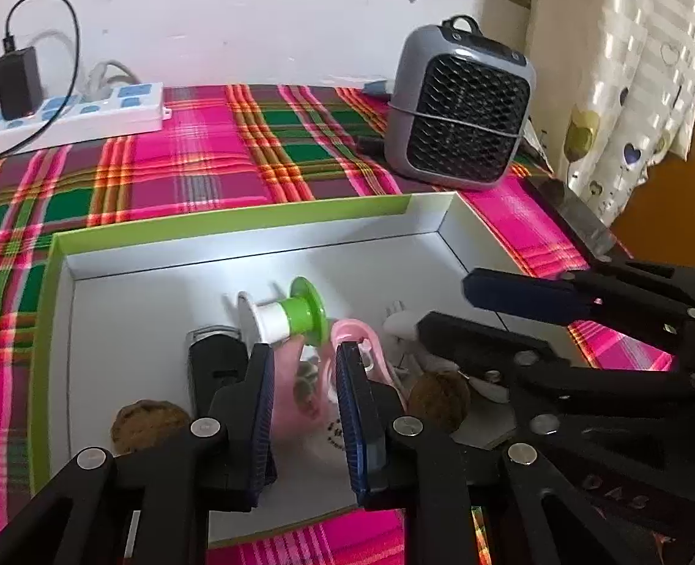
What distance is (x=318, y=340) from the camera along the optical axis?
16.1cm

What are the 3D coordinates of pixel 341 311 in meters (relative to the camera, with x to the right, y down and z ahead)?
(-0.003, 0.016, 0.198)

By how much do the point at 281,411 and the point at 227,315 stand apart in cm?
6.5

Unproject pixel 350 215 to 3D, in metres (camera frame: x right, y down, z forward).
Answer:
(0.002, -0.039, 0.216)

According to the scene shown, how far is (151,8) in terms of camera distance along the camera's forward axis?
291 mm

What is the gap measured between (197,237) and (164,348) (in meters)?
0.060

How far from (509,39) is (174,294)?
628 millimetres

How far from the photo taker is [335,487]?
0.136 metres

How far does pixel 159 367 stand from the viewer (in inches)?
5.98

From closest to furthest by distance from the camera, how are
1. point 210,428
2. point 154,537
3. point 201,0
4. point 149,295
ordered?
point 154,537 < point 210,428 < point 149,295 < point 201,0

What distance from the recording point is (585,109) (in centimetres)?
35.8

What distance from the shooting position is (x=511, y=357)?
0.385 feet

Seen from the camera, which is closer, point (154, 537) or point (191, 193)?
point (154, 537)

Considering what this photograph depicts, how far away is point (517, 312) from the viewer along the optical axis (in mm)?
154

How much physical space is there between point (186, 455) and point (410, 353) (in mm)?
128

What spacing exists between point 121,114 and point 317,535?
34.4cm

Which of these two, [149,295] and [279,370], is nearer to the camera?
[279,370]

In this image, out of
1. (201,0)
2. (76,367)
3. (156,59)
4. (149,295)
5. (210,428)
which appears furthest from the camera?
(156,59)

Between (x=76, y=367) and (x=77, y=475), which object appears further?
(x=76, y=367)

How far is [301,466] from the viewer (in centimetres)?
13.9

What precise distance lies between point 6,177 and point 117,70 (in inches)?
7.52

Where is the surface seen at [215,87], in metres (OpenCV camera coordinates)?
(-0.155, -0.234, 0.386)

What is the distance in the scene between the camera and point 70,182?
0.222 meters
